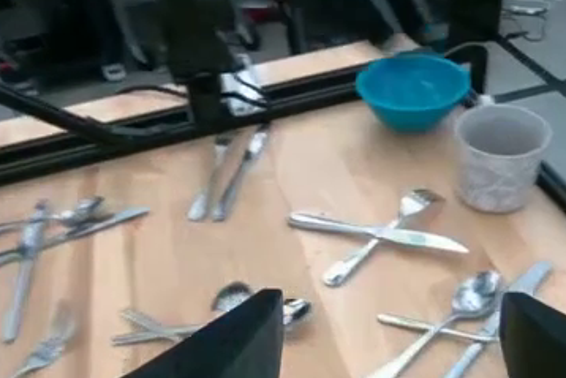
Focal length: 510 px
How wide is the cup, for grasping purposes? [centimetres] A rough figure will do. 9 centimetres
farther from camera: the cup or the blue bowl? the blue bowl
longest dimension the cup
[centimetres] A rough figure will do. 13 centimetres
